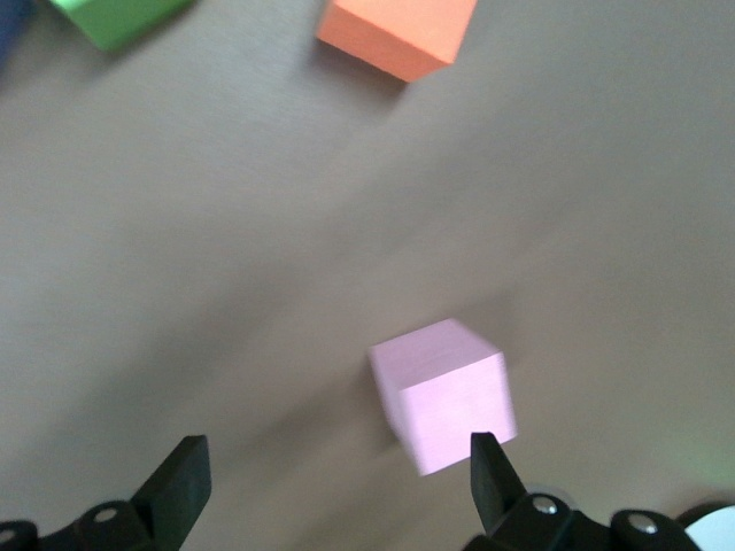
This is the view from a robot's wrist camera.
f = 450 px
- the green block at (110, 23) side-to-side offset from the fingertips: 10cm left
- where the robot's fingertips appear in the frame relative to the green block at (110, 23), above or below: below
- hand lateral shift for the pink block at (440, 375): 5cm right
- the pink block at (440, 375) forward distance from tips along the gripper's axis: 8cm
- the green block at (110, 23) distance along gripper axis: 5cm
